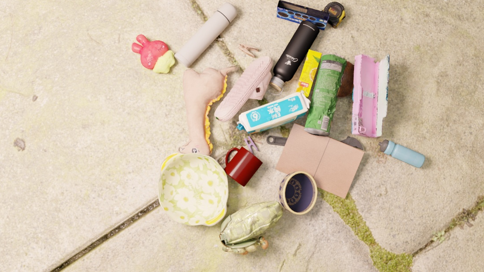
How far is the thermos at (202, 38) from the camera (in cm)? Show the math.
Edge pixels: (234, 6), (179, 63)
Actual size across the view ≈ 22.8 cm
Size in pixels = √((234 − 179)² + (63 − 6)²) = 79 px
Focal length ≈ 410 px
Depth = focal length × actual size / size in pixels = 410 × 22.8 / 79 = 118.3 cm
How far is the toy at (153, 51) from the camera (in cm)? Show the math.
Edge pixels: (132, 43), (174, 64)
Actual size across the view ≈ 13.4 cm
Size in pixels = √((174 − 132)² + (64 − 43)²) = 47 px
Depth = focal length × actual size / size in pixels = 410 × 13.4 / 47 = 116.9 cm
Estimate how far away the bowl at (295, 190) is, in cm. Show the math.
Edge pixels: (299, 171), (299, 215)
Actual size across the view ≈ 11.8 cm
Size in pixels = 215 − 171 = 44 px
Depth = focal length × actual size / size in pixels = 410 × 11.8 / 44 = 110.0 cm
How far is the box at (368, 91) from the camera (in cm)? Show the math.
Edge pixels: (371, 57), (368, 136)
Actual size across the view ≈ 21.9 cm
Size in pixels = √((371 − 368)² + (136 − 57)²) = 79 px
Depth = focal length × actual size / size in pixels = 410 × 21.9 / 79 = 113.7 cm
